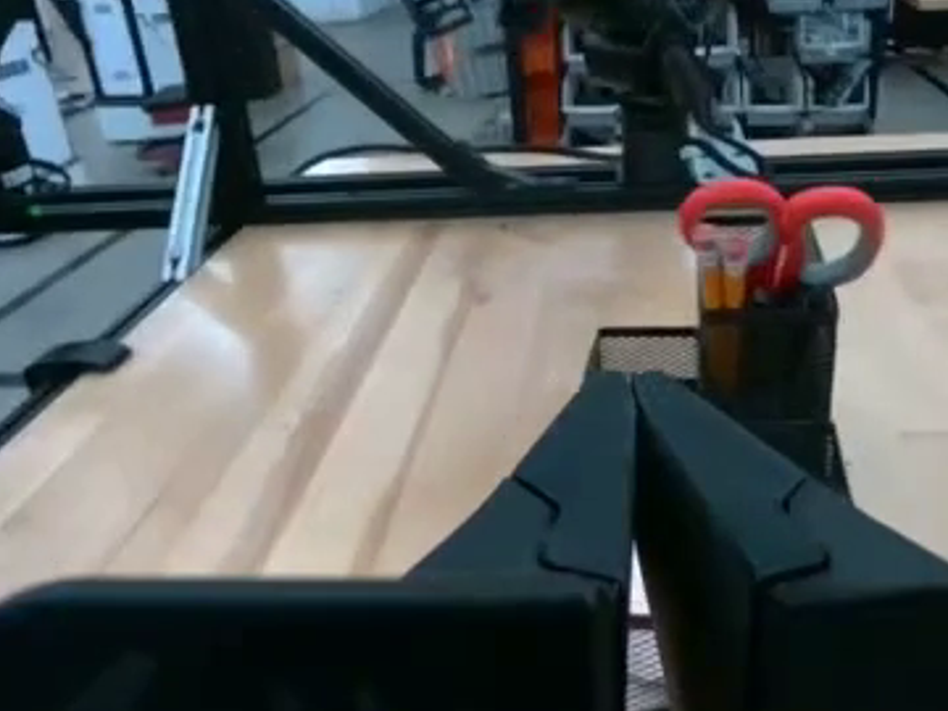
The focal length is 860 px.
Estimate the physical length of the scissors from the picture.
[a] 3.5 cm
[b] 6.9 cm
[b] 6.9 cm
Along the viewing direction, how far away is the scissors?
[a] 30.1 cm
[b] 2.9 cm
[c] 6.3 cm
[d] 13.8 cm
[a] 30.1 cm
